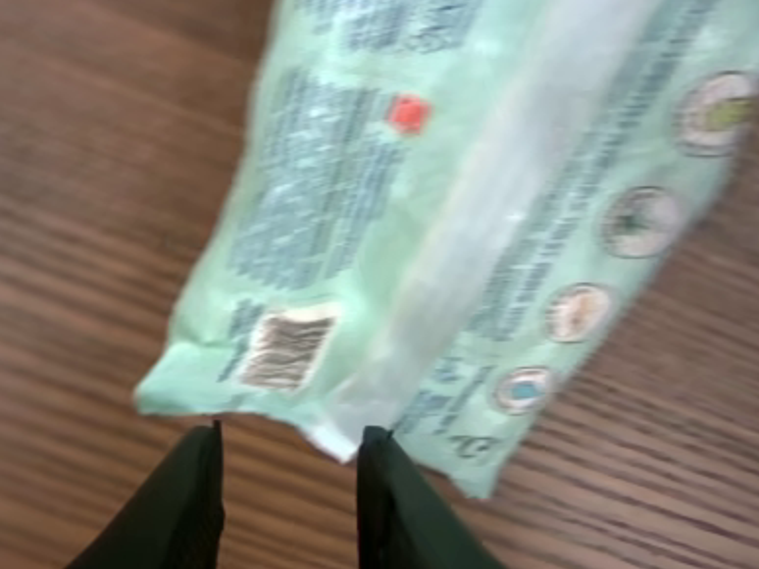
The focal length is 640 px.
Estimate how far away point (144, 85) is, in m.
0.129
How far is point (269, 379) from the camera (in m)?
0.136
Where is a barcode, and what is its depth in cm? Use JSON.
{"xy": [291, 332], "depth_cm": 13.0}
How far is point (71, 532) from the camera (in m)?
0.186
